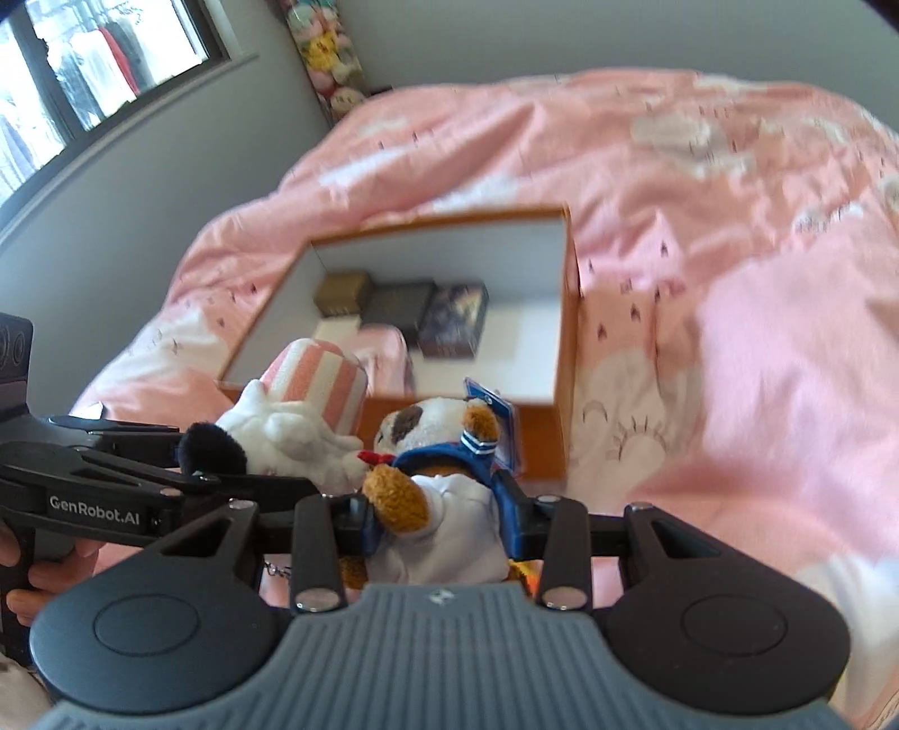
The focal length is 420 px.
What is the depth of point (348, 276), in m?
0.48
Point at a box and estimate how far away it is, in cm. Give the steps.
Pixel: (457, 310)
Edge pixels: (424, 316), (483, 324)
Span in pixels = √((483 - 424)² + (324 - 316)²) = 60 px
Actual span ≈ 6.3 cm
Depth = focal length × actual span / span in pixels = 420 × 6.3 / 60 = 44.1 cm
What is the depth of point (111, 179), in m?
1.01
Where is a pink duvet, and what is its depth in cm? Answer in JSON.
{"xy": [735, 214], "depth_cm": 44.3}
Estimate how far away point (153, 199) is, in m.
1.20
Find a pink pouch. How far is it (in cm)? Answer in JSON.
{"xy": [379, 346], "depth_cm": 40.3}
